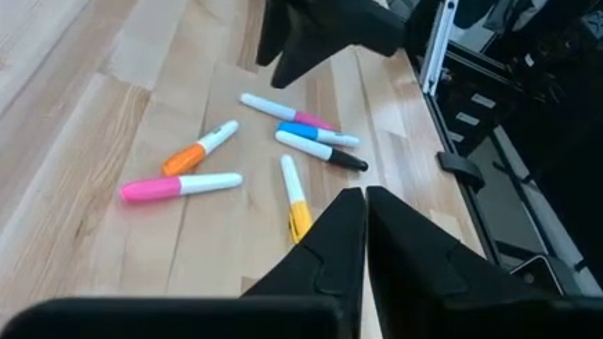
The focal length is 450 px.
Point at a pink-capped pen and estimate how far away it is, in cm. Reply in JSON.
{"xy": [159, 188], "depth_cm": 28.4}
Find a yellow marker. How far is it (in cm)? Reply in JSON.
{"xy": [300, 216], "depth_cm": 32.8}
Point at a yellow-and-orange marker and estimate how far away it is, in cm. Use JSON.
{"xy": [187, 159], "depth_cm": 31.5}
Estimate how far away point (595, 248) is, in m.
2.026
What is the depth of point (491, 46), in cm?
256.5
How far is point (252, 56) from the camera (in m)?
0.470
